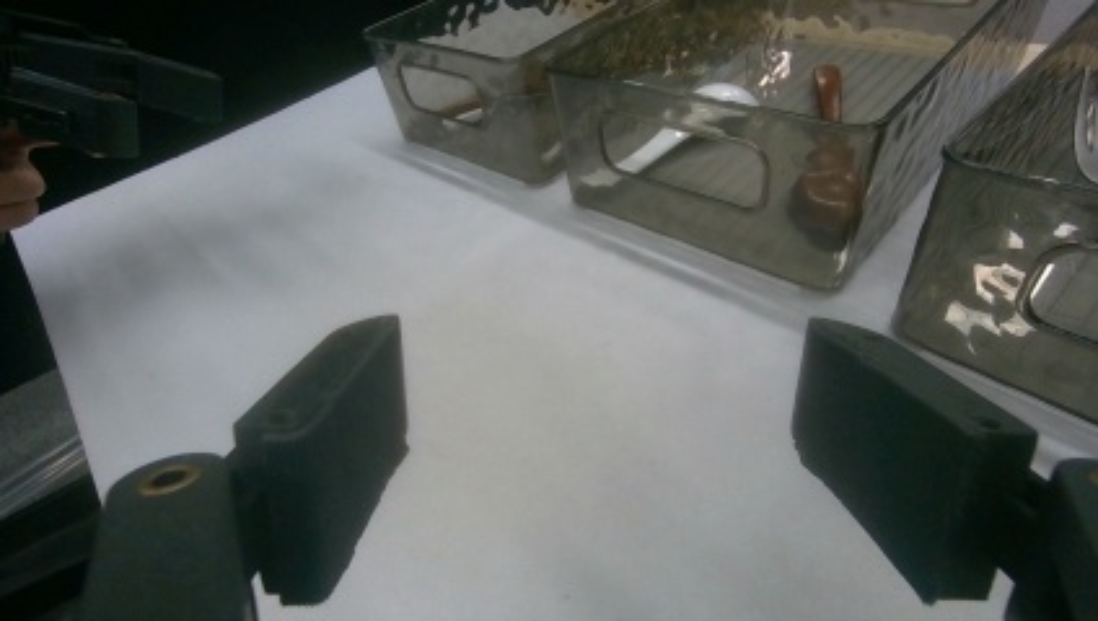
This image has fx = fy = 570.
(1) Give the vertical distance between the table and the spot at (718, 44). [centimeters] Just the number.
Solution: 2.6
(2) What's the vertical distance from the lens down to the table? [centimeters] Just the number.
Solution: 17.6
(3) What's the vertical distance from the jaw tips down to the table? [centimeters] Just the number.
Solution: 9.4
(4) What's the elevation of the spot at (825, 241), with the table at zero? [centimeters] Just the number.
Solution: 2.9
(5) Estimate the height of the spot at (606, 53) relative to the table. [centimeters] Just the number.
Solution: 6.6
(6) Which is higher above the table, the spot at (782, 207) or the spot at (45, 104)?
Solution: spot at (45, 104)
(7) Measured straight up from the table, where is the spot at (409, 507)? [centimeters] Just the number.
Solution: 0.0
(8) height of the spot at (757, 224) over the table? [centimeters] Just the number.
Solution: 2.8
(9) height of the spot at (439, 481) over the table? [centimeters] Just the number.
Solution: 0.0
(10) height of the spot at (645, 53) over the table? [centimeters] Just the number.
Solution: 5.3
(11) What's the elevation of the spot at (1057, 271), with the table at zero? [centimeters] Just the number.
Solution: 4.4
